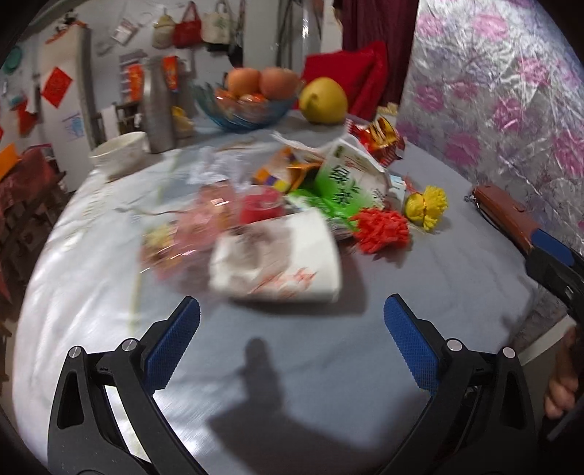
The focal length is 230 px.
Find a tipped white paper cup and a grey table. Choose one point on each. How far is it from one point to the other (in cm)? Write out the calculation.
Tipped white paper cup: pixel (281, 259), depth ≈ 13.7 cm
Grey table: pixel (420, 292), depth ≈ 17.0 cm
Offset across the image ≈ 12.3 cm
Depth offset = 17.0 - 13.7 = 3.3 cm
Distance = √(offset across the image² + depth offset²) = √(12.3² + 3.3²) = 12.7 cm
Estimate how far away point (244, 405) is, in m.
0.104
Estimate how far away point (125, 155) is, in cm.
28.5
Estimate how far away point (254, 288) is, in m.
0.132
